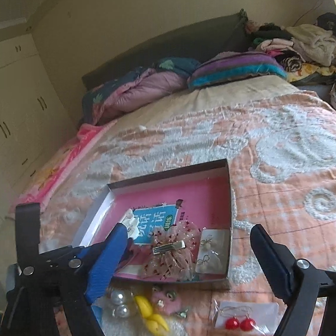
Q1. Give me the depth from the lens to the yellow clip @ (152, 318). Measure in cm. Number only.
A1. 16.0

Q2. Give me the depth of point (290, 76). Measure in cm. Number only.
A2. 103.1

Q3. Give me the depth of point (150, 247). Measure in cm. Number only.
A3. 27.3

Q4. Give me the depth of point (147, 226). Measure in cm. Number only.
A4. 31.5

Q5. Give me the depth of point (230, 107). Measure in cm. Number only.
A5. 61.7

